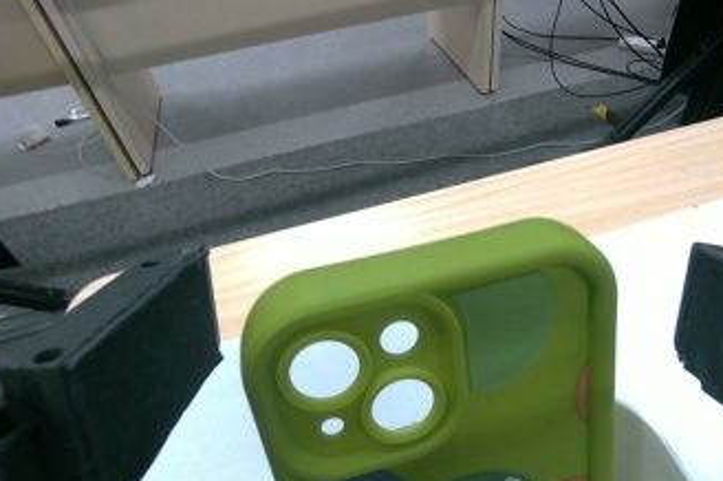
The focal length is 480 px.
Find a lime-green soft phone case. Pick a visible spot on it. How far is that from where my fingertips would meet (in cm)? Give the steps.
Where the fingertips would meet: pixel (450, 252), depth ≈ 11.2 cm
Lime-green soft phone case: pixel (428, 351), depth ≈ 9.2 cm
Forward = object depth − fingertip depth = 9.2 − 11.2 = -2.0 cm
Right of the fingertips ≈ -0.6 cm
Down from the fingertips ≈ 1.8 cm
Distance = √(forward² + right² + down²) = √((-2.0)² + (-0.6)² + 1.8²) = 2.8 cm
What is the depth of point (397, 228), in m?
0.32
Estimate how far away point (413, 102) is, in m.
1.71
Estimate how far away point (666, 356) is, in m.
0.23
